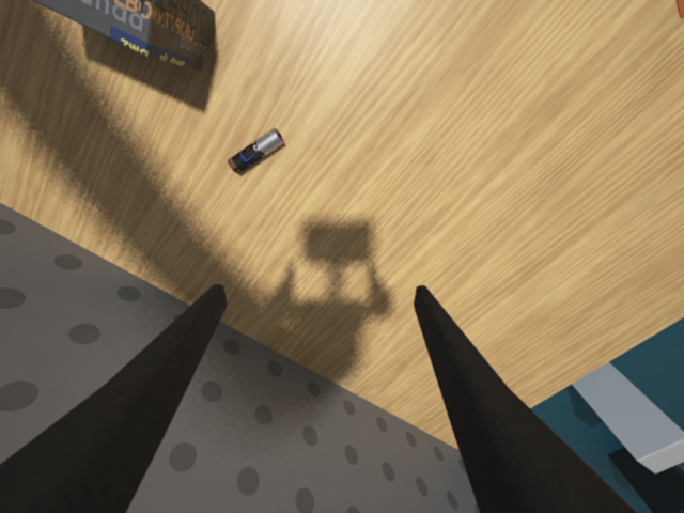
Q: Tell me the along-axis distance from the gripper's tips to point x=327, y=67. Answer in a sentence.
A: It's 17.9 cm.
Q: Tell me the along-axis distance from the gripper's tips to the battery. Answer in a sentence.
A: It's 16.3 cm.
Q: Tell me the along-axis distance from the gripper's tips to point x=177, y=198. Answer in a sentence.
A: It's 17.6 cm.
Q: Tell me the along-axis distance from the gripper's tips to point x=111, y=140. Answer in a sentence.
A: It's 17.6 cm.
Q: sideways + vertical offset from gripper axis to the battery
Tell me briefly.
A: Approximately 6.2 cm to the left and 2.9 cm up.
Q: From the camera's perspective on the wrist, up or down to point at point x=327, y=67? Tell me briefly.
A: Direction: up.
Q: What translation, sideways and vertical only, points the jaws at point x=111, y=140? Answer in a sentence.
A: Slide 18.9 cm to the left and 3.6 cm up.
